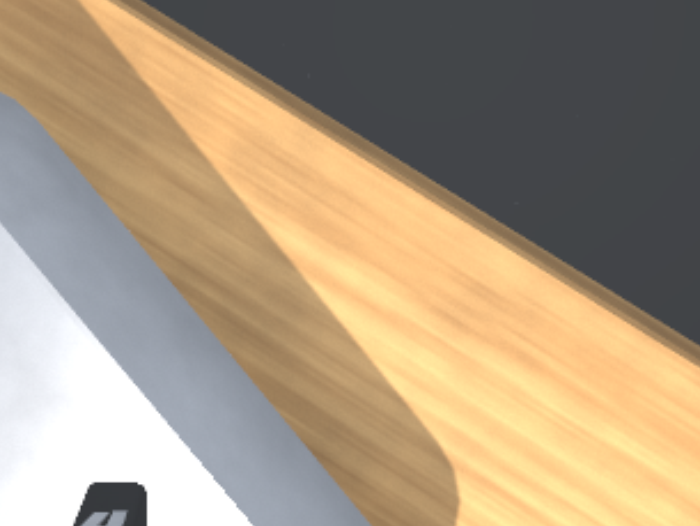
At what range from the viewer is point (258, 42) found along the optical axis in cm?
91.5

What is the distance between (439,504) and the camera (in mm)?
316

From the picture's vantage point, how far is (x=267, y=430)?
29.6 cm

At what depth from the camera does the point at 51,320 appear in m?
0.307

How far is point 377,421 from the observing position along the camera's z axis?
0.308 meters

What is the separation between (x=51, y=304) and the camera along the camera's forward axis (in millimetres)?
305

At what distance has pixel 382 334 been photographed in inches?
11.65
